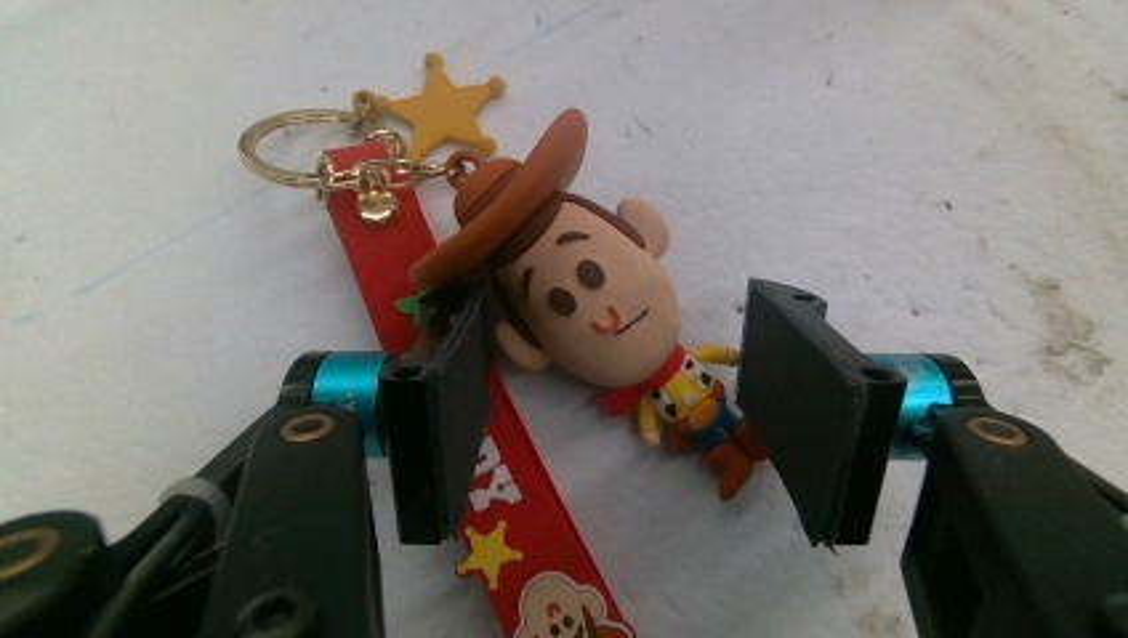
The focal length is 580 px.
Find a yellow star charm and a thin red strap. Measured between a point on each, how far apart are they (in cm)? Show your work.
Yellow star charm: pixel (434, 112), depth ~ 13.0 cm
Thin red strap: pixel (514, 530), depth ~ 9.9 cm
Offset in the image plane ~ 8.5 cm
Depth offset = 13.0 - 9.9 = 3.1 cm
Straight-line distance = sqrt(offset in the image plane**2 + depth offset**2) = sqrt(8.5**2 + 3.1**2) = 9.0 cm
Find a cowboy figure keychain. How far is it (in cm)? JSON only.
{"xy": [599, 312], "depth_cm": 9.9}
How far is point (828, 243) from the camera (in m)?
0.120
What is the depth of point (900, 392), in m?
0.066
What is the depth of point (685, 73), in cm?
13.5
